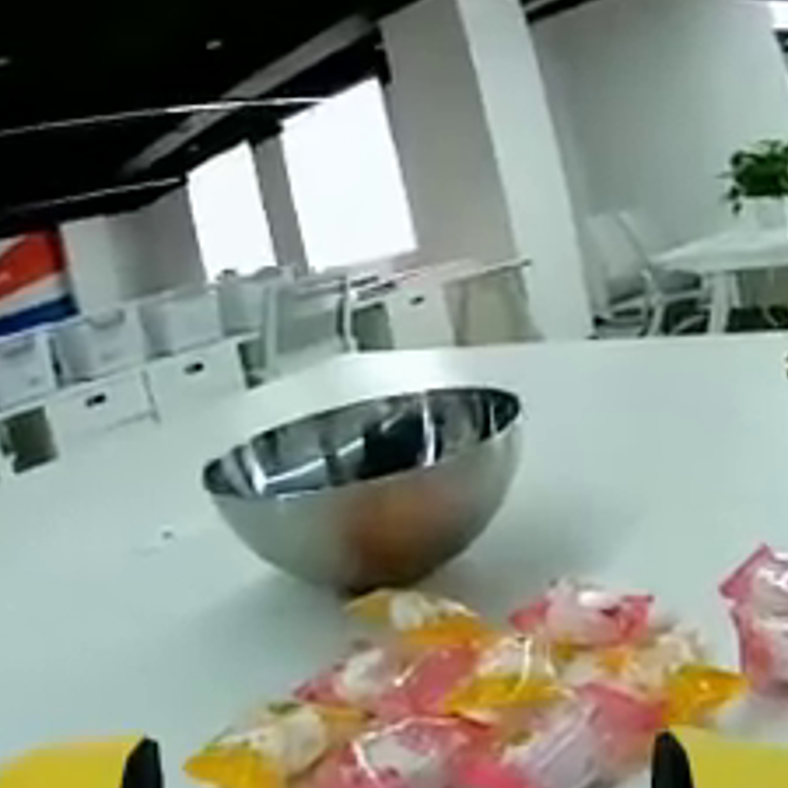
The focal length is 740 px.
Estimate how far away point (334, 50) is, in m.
4.890
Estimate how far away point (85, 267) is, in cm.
583.3
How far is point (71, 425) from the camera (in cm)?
235.2
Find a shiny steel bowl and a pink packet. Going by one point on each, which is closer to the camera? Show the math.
Shiny steel bowl: pixel (355, 499), depth ≈ 35.8 cm
Pink packet: pixel (386, 782), depth ≈ 23.4 cm
Compare the depths: 23.4 < 35.8
Closer to the camera: pink packet
